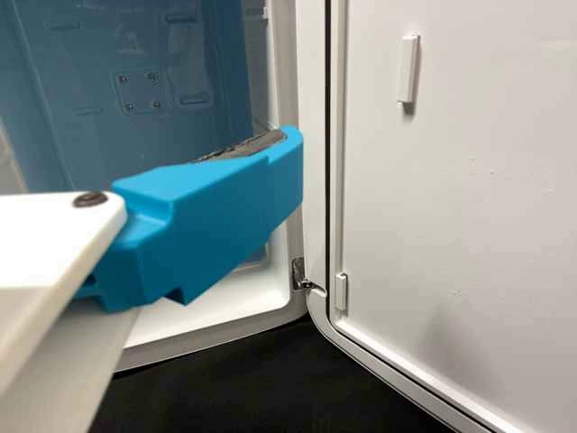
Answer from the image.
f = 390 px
[INFO] camera range to the hinge: 35.0 cm.
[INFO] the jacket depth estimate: No jacket in view.
[INFO] front-most of the spot at (473,46), the spot at (337,311): The spot at (473,46).
